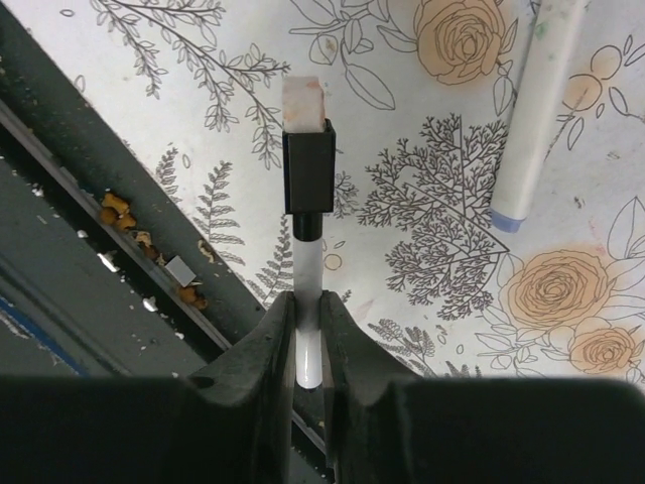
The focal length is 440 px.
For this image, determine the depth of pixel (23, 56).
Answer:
15.9 cm.
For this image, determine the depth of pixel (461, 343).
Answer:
19.3 cm.
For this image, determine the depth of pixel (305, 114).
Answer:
10.6 cm.
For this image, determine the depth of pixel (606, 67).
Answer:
13.6 cm.
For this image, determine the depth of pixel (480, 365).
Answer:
19.8 cm.
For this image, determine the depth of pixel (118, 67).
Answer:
14.3 cm.
